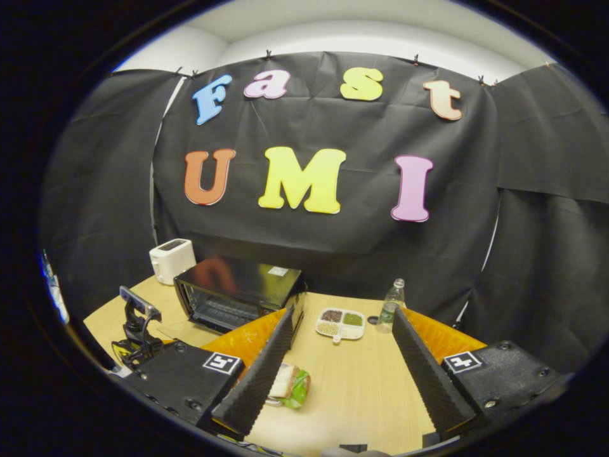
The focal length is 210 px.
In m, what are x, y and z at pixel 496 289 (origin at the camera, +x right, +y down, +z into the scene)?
(0.748, 0.279, 0.492)

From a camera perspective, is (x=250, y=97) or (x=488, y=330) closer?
(x=488, y=330)

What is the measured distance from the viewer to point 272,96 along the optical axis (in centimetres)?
72.8

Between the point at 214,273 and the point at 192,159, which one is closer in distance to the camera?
the point at 214,273

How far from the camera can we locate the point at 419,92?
58.4 cm

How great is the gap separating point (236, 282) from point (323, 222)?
16.95 inches

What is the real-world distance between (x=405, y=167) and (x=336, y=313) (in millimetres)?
657

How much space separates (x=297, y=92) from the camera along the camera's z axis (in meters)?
0.712

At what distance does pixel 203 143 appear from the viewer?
2.623 feet

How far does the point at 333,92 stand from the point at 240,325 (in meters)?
1.050

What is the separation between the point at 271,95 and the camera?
72.8 centimetres

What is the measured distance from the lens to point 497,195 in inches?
21.92

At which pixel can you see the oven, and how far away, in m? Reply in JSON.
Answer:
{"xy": [235, 292], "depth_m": 0.465}

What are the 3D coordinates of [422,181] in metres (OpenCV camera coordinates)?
(0.443, -0.209, 0.664)

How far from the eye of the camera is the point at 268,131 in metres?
0.780

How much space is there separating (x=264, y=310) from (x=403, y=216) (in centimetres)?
61.3

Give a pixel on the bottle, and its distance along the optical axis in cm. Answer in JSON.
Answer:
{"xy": [391, 305], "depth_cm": 50.2}

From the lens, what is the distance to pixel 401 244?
730 mm

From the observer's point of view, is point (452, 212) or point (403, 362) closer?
point (403, 362)

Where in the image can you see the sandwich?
(289, 386)
